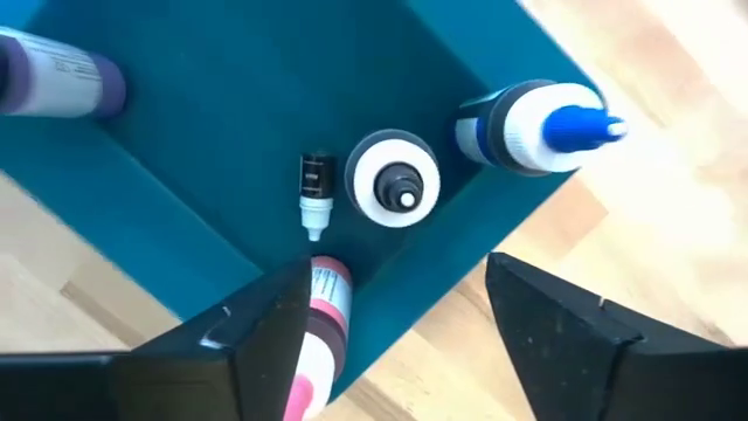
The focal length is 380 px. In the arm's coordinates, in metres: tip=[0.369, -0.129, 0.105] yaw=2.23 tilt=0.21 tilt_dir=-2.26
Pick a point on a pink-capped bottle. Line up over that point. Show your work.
Pink-capped bottle: at (327, 291)
Going straight down, the gripper lands at: (400, 211)
Gap right in the image: about -0.035 m
Gap up in the image: about -0.030 m
Image right, in the arm's axes = (cos(yaw), sin(yaw)) = (cos(2.23), sin(2.23)) = (-0.612, 0.790)
Image up, in the arm's axes = (-sin(yaw), cos(yaw)) = (-0.790, -0.612)
Move = gap right * image right + gap up * image up = -0.035 * (-0.612, 0.790) + (-0.030) * (-0.790, -0.612) = (0.045, -0.009) m
Goal = tip + move = (0.369, -0.129) + (0.045, -0.009) = (0.414, -0.138) m
Length of the move = sqrt(0.045^2 + (-0.009)^2) = 0.046 m
Lined up already (within 0.02 m)? 0.046 >= 0.02, so no
